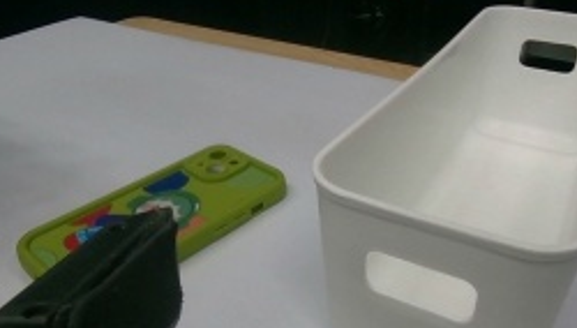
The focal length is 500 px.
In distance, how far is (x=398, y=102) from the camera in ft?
0.772

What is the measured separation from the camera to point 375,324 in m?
0.193

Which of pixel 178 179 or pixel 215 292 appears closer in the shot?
pixel 215 292

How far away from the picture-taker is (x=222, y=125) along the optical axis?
42.9cm

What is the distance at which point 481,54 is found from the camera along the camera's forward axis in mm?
359

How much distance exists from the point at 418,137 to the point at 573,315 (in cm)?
12.2

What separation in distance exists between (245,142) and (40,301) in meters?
0.340

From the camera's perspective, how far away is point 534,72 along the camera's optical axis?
36.5 cm

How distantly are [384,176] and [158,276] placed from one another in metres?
0.175

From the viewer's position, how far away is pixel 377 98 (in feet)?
1.524

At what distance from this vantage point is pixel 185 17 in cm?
169.4

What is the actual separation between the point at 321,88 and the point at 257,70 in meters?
0.084

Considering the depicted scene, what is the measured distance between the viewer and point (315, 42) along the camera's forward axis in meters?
1.726

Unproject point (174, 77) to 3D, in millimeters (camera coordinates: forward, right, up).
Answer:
(527, -113, 86)

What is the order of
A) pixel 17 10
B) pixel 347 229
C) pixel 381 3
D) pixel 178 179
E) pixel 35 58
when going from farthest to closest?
pixel 381 3, pixel 17 10, pixel 35 58, pixel 178 179, pixel 347 229

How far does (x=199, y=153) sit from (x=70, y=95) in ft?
0.668

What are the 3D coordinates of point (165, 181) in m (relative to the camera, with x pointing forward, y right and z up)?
(0.340, -0.080, -0.012)

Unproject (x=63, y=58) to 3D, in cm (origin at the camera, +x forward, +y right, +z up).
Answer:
(58.8, -24.4, 11.3)

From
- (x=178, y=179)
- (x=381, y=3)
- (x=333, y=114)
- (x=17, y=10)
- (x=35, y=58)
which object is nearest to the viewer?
(x=178, y=179)

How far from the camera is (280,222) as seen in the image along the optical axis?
0.310 metres

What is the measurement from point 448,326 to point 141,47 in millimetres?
527

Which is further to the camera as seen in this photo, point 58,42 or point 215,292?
point 58,42

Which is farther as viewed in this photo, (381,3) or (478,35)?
(381,3)
